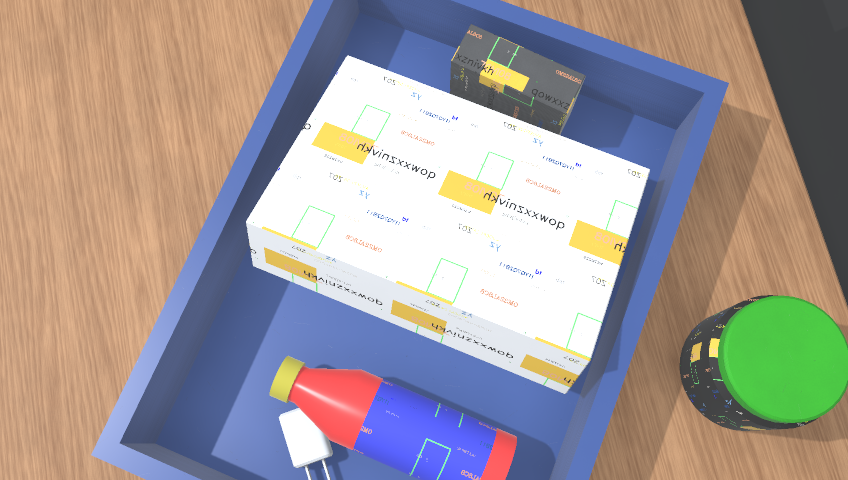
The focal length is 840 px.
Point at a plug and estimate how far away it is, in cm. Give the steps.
Position in the image: (305, 440)
Edge pixels: (289, 451), (328, 439)
Span in the image = sqrt((328 - 289)**2 + (451 - 439)**2) = 41 px
Physical span ~ 2.8 cm
Distance = focal length * physical span / span in the image = 840 * 2.8 / 41 = 57.4 cm
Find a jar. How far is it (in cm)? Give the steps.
Position in the image: (765, 364)
Edge pixels: (764, 295), (764, 429)
Span in the image = 429 - 295 = 134 px
Physical span ~ 8.6 cm
Distance = focal length * physical span / span in the image = 840 * 8.6 / 134 = 53.9 cm
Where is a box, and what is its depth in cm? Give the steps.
Position in the image: (451, 222)
Edge pixels: (287, 153), (613, 284)
Span in the image = sqrt((613 - 287)**2 + (284 - 153)**2) = 351 px
Physical span ~ 23.4 cm
Distance = focal length * physical span / span in the image = 840 * 23.4 / 351 = 56.0 cm
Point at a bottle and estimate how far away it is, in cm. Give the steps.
Position in the image: (395, 424)
Edge pixels: (276, 375), (506, 474)
Span in the image = sqrt((506 - 276)**2 + (474 - 375)**2) = 250 px
Physical span ~ 16.7 cm
Distance = focal length * physical span / span in the image = 840 * 16.7 / 250 = 56.1 cm
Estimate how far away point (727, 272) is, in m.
0.639
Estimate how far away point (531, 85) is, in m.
0.597
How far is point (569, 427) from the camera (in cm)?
60.4
